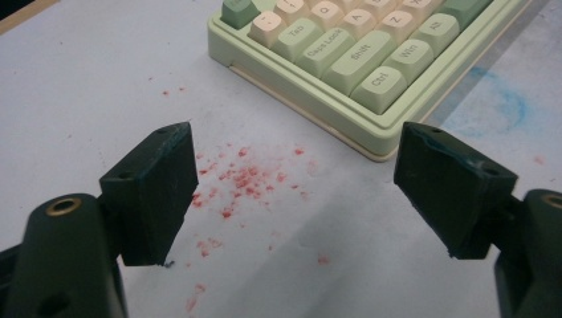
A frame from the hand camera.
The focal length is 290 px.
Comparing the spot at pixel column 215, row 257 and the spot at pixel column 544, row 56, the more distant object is the spot at pixel column 544, row 56.
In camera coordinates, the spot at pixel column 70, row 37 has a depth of 27cm.
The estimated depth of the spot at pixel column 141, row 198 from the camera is 7cm.
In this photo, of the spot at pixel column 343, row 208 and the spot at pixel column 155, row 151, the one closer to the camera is the spot at pixel column 155, row 151.
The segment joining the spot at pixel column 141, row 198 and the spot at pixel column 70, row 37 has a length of 28cm.
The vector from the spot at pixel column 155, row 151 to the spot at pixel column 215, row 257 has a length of 7cm.
